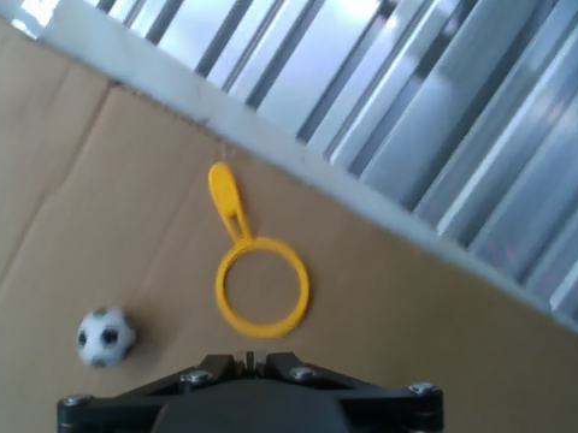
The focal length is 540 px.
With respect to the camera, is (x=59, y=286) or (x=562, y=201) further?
(x=59, y=286)

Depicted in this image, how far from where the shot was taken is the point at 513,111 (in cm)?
33.8

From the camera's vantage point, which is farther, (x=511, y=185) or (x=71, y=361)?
(x=71, y=361)

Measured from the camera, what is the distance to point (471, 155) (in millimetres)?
342

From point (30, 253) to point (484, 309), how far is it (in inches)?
11.67

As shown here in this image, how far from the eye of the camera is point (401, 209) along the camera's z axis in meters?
0.346

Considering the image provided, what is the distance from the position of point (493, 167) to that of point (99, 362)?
0.268 m

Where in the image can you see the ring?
(225, 200)

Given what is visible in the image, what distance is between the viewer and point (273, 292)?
0.349 metres

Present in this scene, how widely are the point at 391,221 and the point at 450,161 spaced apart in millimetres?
52

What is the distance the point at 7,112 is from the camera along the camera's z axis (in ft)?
1.172

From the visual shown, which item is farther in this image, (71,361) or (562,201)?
(71,361)

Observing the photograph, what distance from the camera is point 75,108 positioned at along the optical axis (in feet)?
1.161

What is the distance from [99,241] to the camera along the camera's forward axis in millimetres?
357

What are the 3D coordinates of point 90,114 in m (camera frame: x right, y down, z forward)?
(-0.131, -0.067, 0.353)

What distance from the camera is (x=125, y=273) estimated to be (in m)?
0.357

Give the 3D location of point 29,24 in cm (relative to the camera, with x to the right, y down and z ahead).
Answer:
(-17.5, -13.0, 36.0)

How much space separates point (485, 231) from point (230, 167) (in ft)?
0.538

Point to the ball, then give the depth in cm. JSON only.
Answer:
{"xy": [107, 337], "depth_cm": 32.8}
